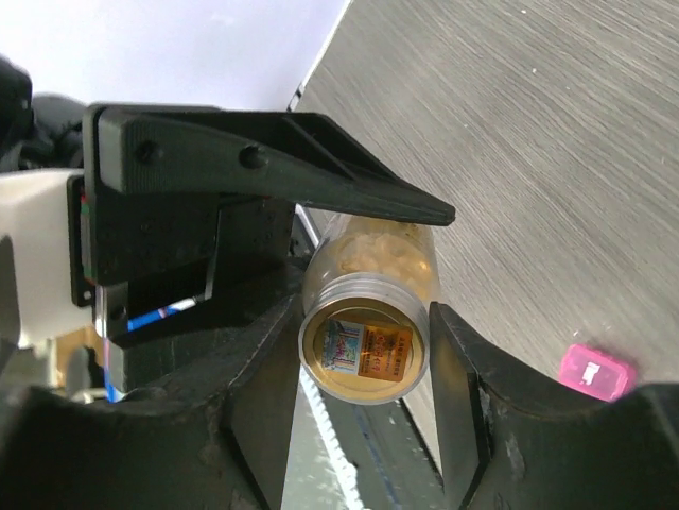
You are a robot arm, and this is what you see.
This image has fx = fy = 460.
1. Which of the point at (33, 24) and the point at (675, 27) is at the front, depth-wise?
The point at (675, 27) is closer to the camera.
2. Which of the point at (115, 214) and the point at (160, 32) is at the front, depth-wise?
The point at (115, 214) is closer to the camera.
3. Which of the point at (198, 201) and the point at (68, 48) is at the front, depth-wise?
The point at (198, 201) is closer to the camera.
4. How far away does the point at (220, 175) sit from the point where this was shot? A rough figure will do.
Looks like 16 centimeters.
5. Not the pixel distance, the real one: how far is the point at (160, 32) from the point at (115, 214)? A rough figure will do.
About 52 centimeters.
